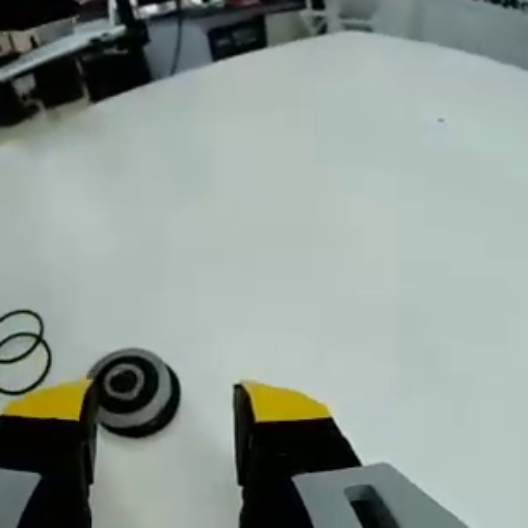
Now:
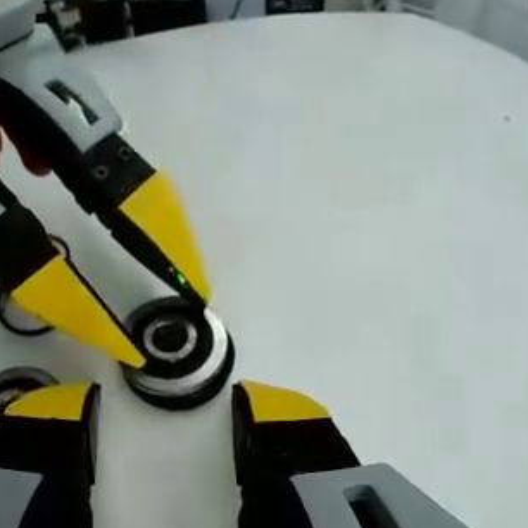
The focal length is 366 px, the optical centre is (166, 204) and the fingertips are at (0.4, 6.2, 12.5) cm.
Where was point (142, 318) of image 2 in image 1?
[104, 365]
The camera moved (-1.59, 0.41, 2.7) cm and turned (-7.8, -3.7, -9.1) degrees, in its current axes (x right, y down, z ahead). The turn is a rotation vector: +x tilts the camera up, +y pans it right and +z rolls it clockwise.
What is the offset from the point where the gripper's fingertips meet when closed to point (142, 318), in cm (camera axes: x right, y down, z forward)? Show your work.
Same point in image 1: (104, 365)
Lens distortion: too large to triangulate
Depth by eye ≈ 13.4 cm
Right of the camera = (x - centre x) * depth / focal length = (142 - 166) * 13.4 / 366 = -0.9 cm
Down from the camera = (y - centre y) * depth / focal length = (318 - 204) * 13.4 / 366 = 4.2 cm
Offset = (right, down, depth) - fingertips = (-0.9, 4.2, 13.4) - (0.4, 6.2, 12.5) = (-1.3, -2.0, 0.9) cm
Would closing now pinch that exact spot? no
